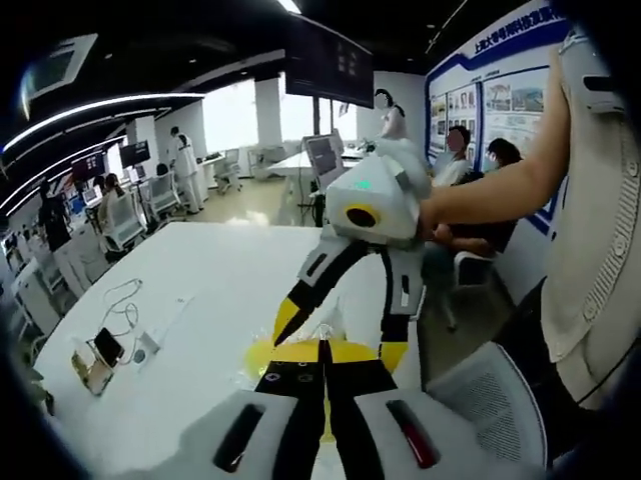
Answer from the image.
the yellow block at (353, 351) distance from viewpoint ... 9.2 cm
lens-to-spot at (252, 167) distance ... 458.3 cm
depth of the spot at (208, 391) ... 27.4 cm
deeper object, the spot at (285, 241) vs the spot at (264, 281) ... the spot at (285, 241)
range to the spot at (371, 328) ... 41.8 cm
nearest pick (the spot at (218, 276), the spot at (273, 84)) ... the spot at (218, 276)
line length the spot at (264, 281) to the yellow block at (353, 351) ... 50.9 cm
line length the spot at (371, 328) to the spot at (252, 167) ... 490.6 cm
